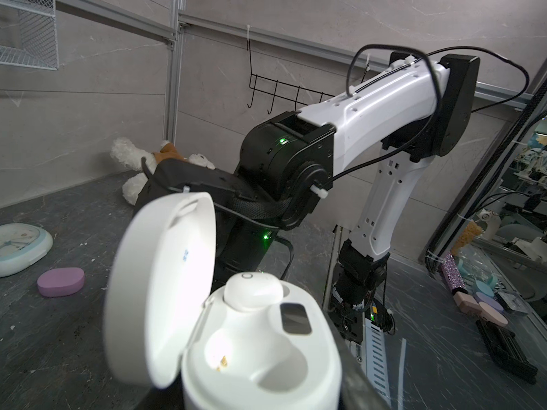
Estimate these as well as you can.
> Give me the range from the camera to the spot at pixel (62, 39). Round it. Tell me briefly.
Along the camera's viewing axis, the spot at pixel (62, 39) is 49 centimeters out.
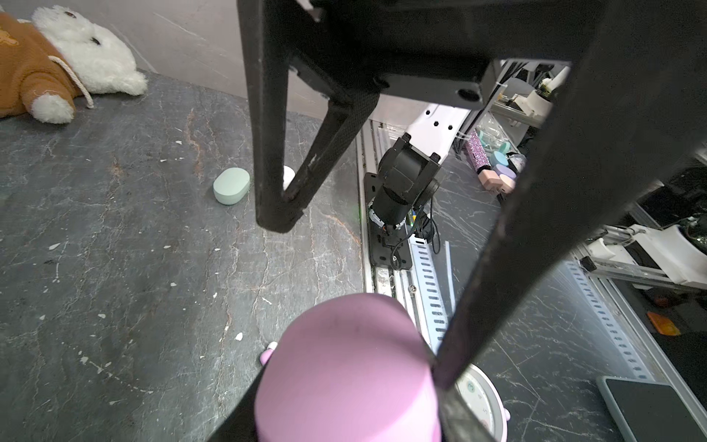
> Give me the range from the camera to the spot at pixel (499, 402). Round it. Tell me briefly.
Along the camera's viewing axis, the spot at pixel (499, 402) is 28 centimeters out.
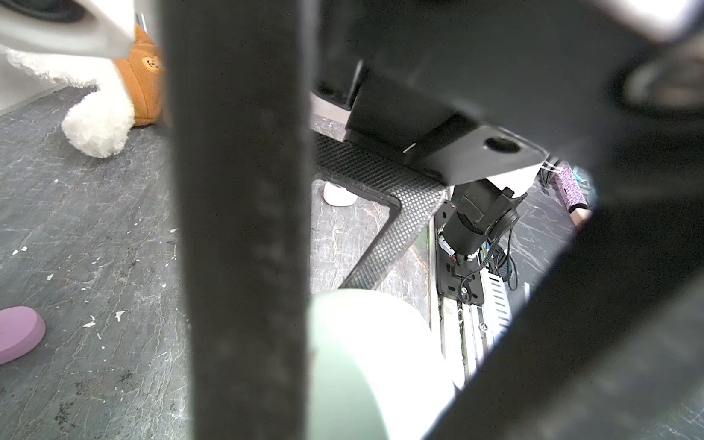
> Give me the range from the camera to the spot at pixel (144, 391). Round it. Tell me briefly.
Along the camera's viewing axis, the spot at pixel (144, 391) is 28 centimeters out.
